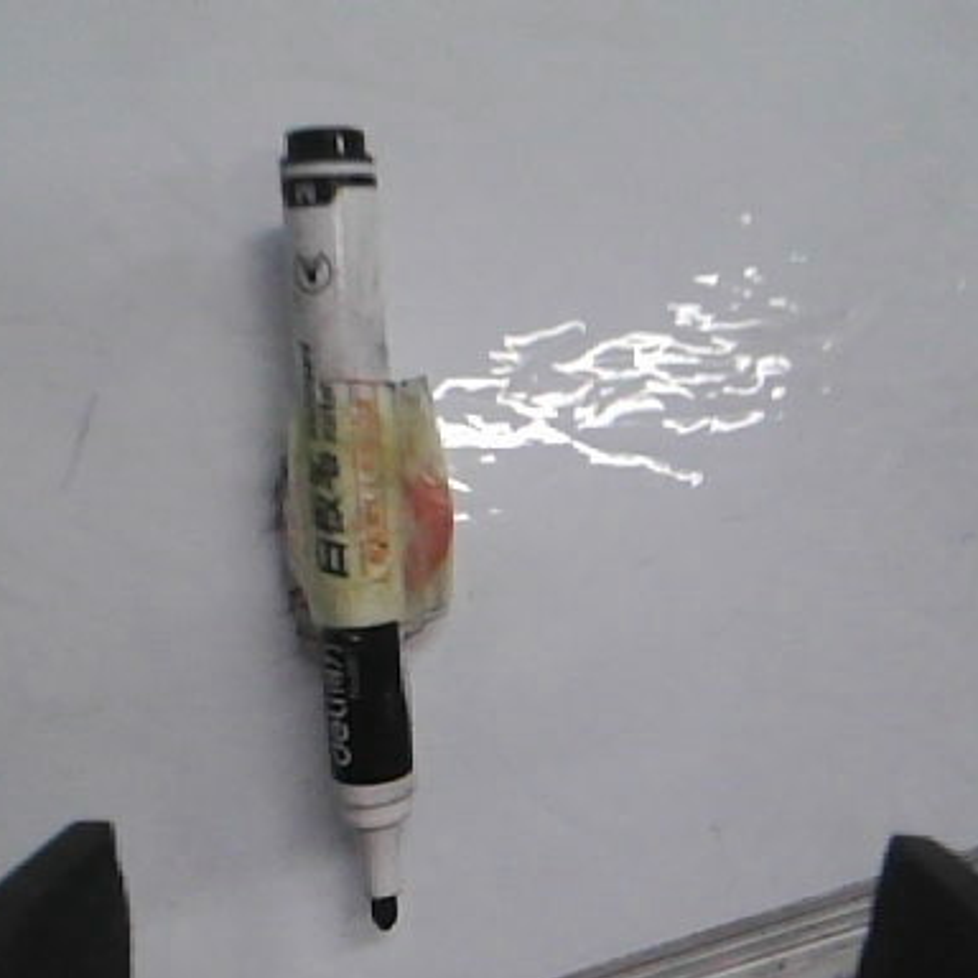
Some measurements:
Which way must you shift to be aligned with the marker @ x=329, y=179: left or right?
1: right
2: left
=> 2
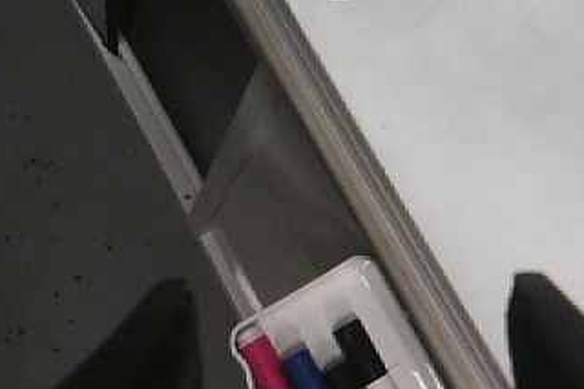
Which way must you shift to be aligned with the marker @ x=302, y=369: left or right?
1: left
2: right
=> 1
